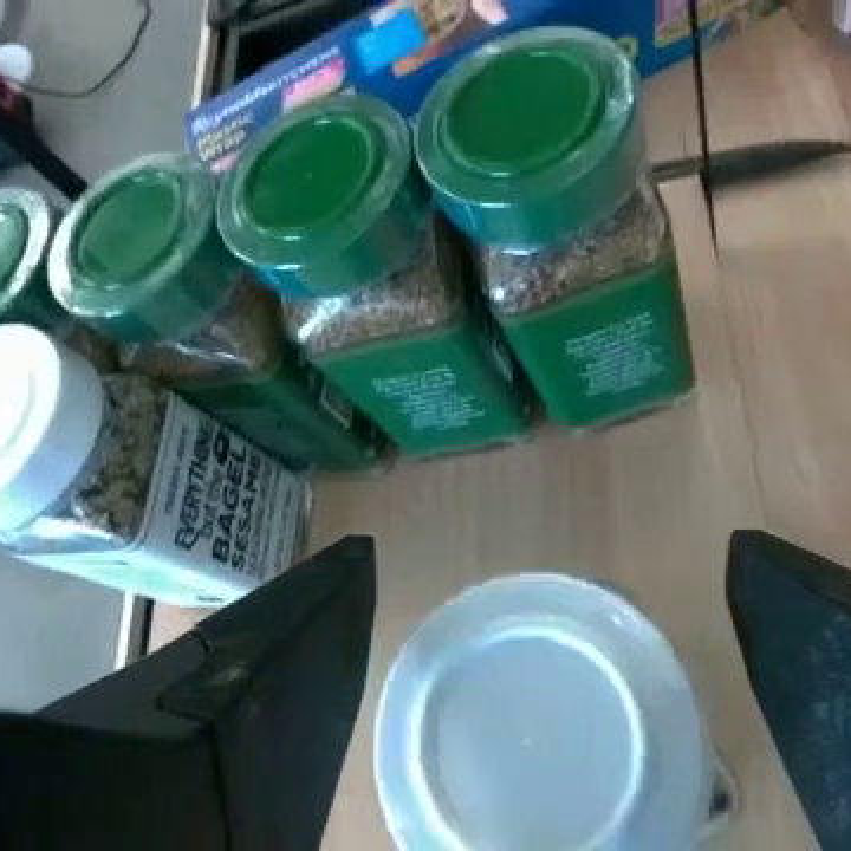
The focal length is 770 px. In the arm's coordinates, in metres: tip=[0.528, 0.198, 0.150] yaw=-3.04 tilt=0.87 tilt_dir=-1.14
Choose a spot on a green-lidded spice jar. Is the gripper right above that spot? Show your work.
Green-lidded spice jar: pixel (533, 133)
Going straight down, the gripper lands at: (694, 699)
Gap right in the image: about 0.000 m
Gap up in the image: about 0.081 m
Image right, in the arm's axes = (cos(yaw), sin(yaw)) = (cos(-3.04), sin(-3.04)) = (-0.995, -0.101)
Image up, in the arm's axes = (-sin(yaw), cos(yaw)) = (0.101, -0.995)
Move = gap right * image right + gap up * image up = 0.000 * (-0.995, -0.101) + 0.081 * (0.101, -0.995) = (0.008, -0.081) m
Goal = tip + move = (0.528, 0.198) + (0.008, -0.081) = (0.536, 0.117) m
Distance to move = sqrt(0.008^2 + (-0.081)^2) = 0.081 m
Lined up (within 0.02 m)? 0.081 >= 0.02, so no
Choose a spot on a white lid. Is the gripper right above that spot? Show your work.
White lid: pixel (1, 417)
Going straight down, the gripper lands at: (694, 699)
Gap right in the image: about -0.111 m
Gap up in the image: about 0.038 m
Image right, in the arm's axes = (cos(yaw), sin(yaw)) = (cos(-3.04), sin(-3.04)) = (-0.995, -0.101)
Image up, in the arm's axes = (-sin(yaw), cos(yaw)) = (0.101, -0.995)
Move = gap right * image right + gap up * image up = -0.111 * (-0.995, -0.101) + 0.038 * (0.101, -0.995) = (0.114, -0.027) m
Goal = tip + move = (0.528, 0.198) + (0.114, -0.027) = (0.642, 0.171) m
Distance to move = sqrt(0.114^2 + (-0.027)^2) = 0.117 m
Lined up (within 0.02 m)? 0.117 >= 0.02, so no
